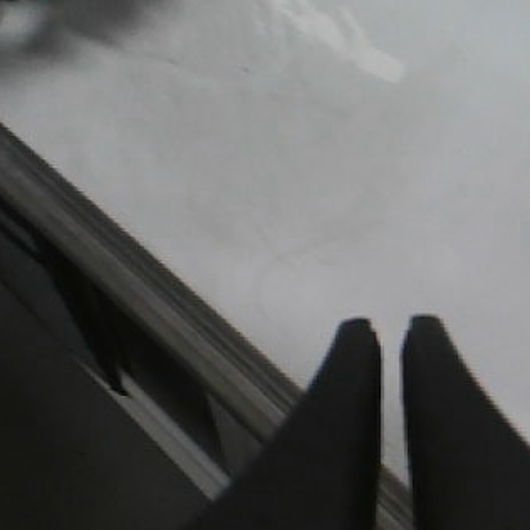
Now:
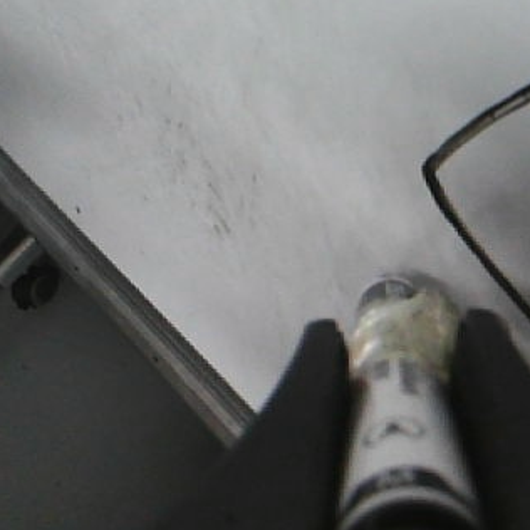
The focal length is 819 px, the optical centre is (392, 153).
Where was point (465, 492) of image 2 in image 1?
on the gripper
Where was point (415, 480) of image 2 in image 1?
on the gripper
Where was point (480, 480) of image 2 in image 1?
on the gripper
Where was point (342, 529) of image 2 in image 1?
on the gripper
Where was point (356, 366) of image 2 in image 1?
on the gripper
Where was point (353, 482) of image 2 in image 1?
on the gripper
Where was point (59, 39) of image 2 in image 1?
out of view
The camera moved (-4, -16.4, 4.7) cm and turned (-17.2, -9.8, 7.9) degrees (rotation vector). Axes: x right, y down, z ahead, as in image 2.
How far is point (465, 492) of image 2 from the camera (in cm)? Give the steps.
Same point in image 1: it moves with the camera, so can't triangulate
Depth ~ 7.2 cm
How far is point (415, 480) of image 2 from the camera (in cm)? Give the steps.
Same point in image 1: it moves with the camera, so can't triangulate
Depth ~ 7.3 cm
